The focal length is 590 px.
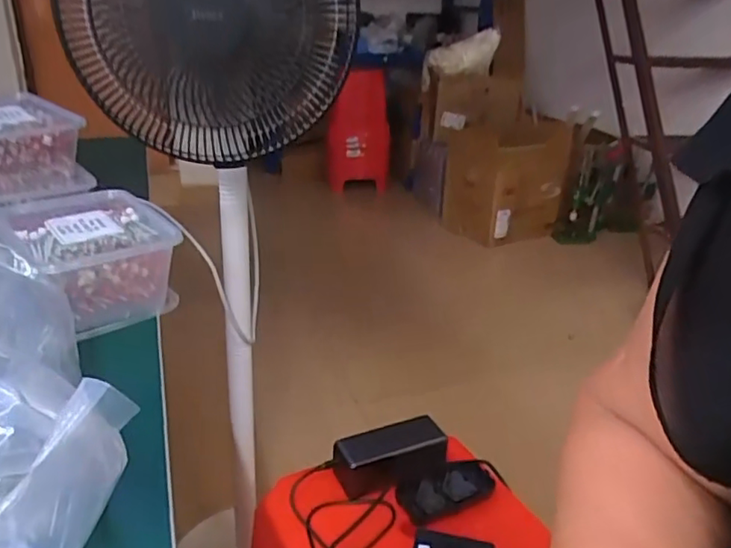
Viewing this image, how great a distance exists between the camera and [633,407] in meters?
0.294

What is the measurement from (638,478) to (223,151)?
19.79 inches

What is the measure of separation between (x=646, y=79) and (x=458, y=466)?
2.352 m

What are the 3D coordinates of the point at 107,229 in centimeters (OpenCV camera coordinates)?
(-21.8, -3.8, 49.5)

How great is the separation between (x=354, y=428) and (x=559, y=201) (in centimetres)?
129.4

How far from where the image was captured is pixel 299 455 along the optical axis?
186.8cm

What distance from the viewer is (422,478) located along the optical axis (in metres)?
0.692

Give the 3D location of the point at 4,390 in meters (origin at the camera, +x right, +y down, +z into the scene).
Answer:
(-0.173, 0.056, 0.279)

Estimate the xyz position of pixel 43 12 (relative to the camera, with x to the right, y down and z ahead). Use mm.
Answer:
(-323, -263, 586)

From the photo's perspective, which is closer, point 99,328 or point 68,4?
point 99,328

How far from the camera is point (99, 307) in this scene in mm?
492

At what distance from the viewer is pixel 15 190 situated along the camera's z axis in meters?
0.585

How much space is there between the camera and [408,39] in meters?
2.480

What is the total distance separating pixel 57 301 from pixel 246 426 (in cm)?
57.0

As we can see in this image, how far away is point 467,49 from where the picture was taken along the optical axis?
7.933 ft

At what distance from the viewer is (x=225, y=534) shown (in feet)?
3.624

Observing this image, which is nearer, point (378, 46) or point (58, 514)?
point (58, 514)

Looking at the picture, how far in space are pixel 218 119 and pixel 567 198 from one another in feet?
7.139

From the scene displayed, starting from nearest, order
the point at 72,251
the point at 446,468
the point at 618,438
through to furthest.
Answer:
the point at 618,438 < the point at 72,251 < the point at 446,468

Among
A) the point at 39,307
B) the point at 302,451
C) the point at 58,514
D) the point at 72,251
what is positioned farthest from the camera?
the point at 302,451

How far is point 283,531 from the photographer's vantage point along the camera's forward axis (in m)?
0.621

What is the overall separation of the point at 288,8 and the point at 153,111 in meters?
0.305

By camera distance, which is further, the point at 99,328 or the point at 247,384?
the point at 247,384
